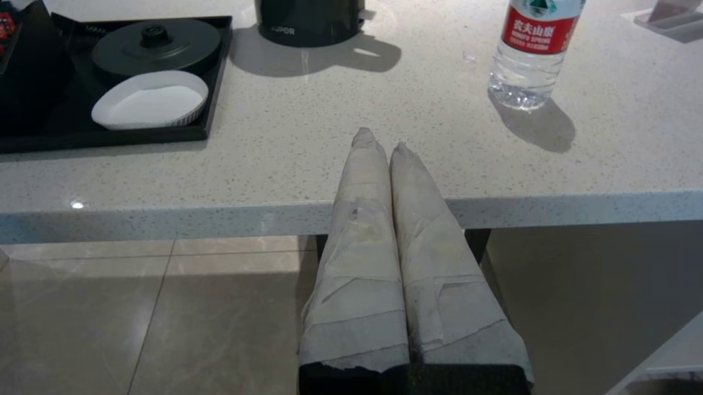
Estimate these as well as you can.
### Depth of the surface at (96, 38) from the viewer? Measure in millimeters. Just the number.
517

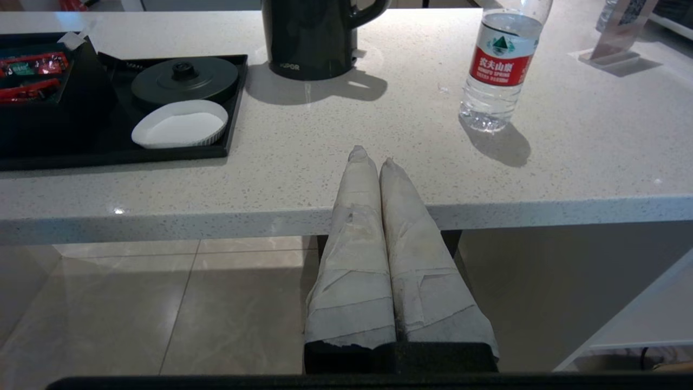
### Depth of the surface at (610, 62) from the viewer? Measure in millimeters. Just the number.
572

